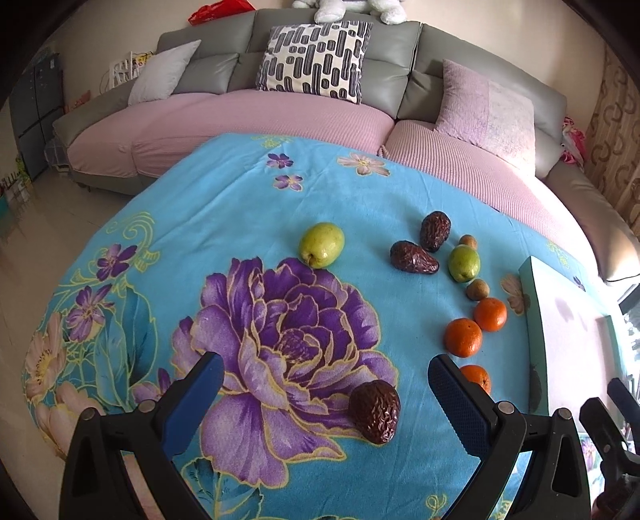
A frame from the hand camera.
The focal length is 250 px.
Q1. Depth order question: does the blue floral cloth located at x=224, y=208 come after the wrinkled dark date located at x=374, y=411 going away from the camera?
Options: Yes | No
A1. Yes

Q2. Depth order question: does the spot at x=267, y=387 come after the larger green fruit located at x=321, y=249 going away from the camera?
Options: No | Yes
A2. No

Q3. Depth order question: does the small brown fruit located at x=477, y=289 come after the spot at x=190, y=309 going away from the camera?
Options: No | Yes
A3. Yes

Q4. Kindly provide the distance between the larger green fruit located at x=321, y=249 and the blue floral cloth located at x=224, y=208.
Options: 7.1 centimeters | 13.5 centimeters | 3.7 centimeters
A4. 13.5 centimeters

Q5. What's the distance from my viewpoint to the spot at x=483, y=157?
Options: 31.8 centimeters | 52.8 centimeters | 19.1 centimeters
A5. 52.8 centimeters

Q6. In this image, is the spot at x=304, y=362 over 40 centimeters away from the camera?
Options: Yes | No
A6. No

